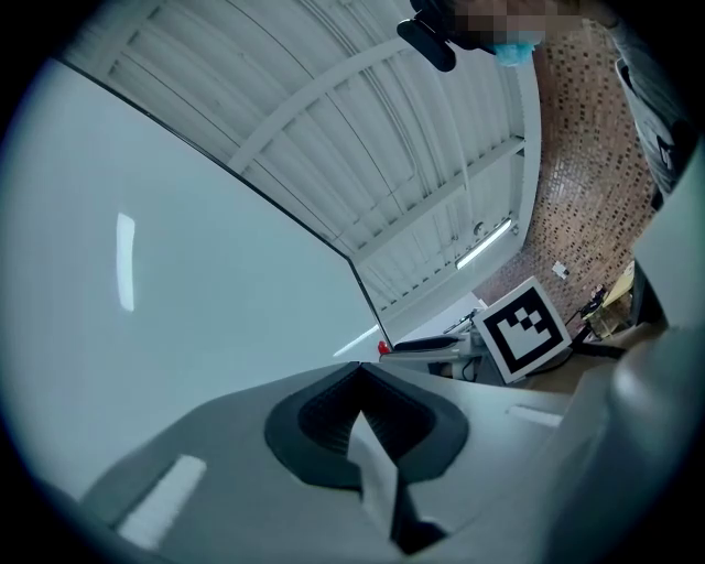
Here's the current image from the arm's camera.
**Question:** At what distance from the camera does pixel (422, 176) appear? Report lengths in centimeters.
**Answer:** 152.7 cm.

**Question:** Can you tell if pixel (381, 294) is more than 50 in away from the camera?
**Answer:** Yes.

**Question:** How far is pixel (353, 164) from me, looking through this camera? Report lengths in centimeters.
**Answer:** 127.5 cm.

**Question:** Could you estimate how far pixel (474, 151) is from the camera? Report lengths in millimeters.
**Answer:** 1414 mm.

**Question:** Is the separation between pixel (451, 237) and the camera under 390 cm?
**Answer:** Yes.

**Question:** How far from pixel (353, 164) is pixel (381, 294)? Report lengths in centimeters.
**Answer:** 201.7 cm.

